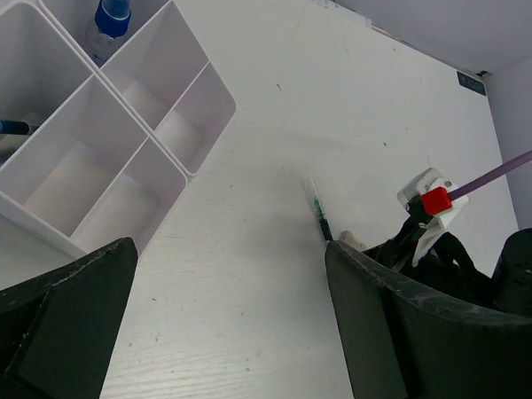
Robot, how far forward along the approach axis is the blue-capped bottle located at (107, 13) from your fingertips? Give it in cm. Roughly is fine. The blue-capped bottle located at (107, 13) is 17 cm ahead.
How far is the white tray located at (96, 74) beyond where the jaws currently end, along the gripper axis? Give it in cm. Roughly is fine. 13 cm from the fingertips.
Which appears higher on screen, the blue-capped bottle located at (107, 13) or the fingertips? The blue-capped bottle located at (107, 13) is higher in the shot.
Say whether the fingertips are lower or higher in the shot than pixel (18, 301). In the shot, the fingertips appear higher than pixel (18, 301).
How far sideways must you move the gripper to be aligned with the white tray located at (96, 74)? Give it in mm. Probably 89 mm to the left.
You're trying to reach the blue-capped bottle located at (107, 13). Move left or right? From what I can see, left.
